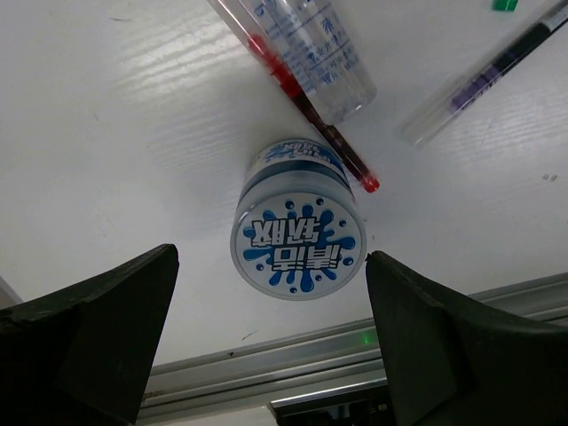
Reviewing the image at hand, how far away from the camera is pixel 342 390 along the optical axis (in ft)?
1.033

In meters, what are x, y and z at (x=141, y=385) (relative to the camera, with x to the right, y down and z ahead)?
(-0.048, 0.057, 0.115)

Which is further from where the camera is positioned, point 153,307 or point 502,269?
point 502,269

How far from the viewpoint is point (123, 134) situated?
0.206m

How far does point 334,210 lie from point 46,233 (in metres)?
0.208

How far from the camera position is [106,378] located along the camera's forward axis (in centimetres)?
9.3

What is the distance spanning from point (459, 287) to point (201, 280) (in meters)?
0.194

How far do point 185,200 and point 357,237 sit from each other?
121 millimetres

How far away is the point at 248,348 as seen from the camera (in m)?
0.297

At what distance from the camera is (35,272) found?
0.257m

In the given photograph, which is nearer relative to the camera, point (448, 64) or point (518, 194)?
point (448, 64)

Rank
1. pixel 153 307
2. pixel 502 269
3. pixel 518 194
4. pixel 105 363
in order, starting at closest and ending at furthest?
1. pixel 105 363
2. pixel 153 307
3. pixel 518 194
4. pixel 502 269

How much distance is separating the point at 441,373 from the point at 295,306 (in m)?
0.199

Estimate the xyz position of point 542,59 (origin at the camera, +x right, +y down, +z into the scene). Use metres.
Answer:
(0.139, -0.084, 0.185)

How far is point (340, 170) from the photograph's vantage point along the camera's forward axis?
18.8 centimetres

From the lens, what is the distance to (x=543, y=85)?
0.192 m

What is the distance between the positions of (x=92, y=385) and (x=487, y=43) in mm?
226

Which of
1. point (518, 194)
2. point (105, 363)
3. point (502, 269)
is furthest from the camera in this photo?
point (502, 269)

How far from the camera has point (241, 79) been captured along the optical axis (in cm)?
19.1

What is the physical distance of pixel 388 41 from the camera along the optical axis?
182 millimetres

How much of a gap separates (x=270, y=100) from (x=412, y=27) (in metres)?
0.083

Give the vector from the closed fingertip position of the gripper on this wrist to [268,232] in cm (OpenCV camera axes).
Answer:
(-0.1, -1.0, 0.7)

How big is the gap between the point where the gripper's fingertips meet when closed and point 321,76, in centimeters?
8.8

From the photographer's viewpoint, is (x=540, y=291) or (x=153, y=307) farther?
(x=540, y=291)

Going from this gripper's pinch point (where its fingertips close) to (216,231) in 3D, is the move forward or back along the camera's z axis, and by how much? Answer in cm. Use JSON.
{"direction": "forward", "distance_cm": 8.9}

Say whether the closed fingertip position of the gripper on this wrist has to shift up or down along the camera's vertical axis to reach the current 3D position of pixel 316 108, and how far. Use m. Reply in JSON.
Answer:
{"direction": "up", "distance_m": 0.073}

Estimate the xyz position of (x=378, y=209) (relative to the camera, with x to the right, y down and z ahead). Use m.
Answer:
(0.062, -0.004, 0.230)
